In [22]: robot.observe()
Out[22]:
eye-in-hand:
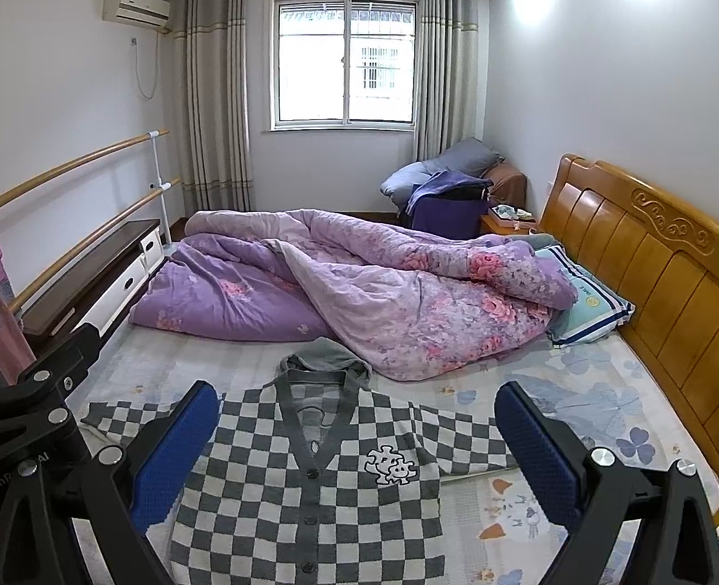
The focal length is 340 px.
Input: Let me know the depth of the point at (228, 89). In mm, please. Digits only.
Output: 2561
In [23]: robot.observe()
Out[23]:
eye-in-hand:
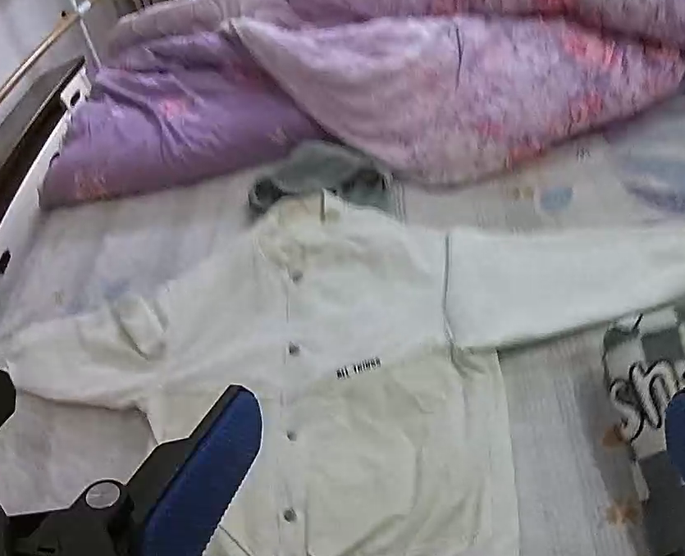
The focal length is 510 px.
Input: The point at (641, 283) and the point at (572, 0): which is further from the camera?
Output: point at (572, 0)
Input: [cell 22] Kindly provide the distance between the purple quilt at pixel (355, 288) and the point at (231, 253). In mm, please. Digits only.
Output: 588
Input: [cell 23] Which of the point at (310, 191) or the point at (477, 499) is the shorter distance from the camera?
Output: point at (477, 499)
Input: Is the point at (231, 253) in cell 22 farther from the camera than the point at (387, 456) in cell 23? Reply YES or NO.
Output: YES
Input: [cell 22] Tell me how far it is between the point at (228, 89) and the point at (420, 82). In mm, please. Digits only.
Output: 1738
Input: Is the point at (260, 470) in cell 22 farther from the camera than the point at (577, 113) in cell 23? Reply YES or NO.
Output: NO
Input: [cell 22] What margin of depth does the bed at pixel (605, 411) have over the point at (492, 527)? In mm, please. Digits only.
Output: 247
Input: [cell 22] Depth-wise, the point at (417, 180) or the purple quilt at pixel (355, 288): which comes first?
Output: purple quilt at pixel (355, 288)
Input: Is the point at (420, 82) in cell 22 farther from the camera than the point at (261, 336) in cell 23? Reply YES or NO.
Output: YES
